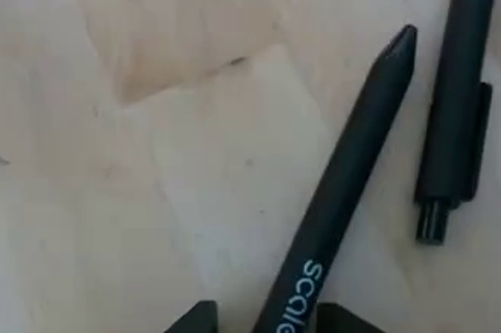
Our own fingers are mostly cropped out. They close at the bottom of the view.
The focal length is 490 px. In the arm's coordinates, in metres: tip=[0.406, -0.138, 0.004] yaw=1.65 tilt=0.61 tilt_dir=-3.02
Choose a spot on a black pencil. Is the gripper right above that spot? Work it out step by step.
Black pencil: at (332, 225)
Where the gripper would land: (269, 323)
Offset right in the image ≈ 0.012 m
Offset up in the image ≈ 0.018 m
Image right, in the arm's axes = (cos(yaw), sin(yaw)) = (cos(1.65), sin(1.65)) = (-0.079, 0.997)
Image up, in the arm's axes = (-sin(yaw), cos(yaw)) = (-0.997, -0.079)
Move = offset right × image right + offset up × image up = 0.012 × (-0.079, 0.997) + 0.018 × (-0.997, -0.079) = (-0.019, 0.011) m
Goal = tip + move = (0.406, -0.138) + (-0.019, 0.011) = (0.387, -0.127) m
Length of the move = √((-0.019)² + 0.011²) = 0.022 m
Lined up (within 0.02 m)? 0.022 ≥ 0.02, so no
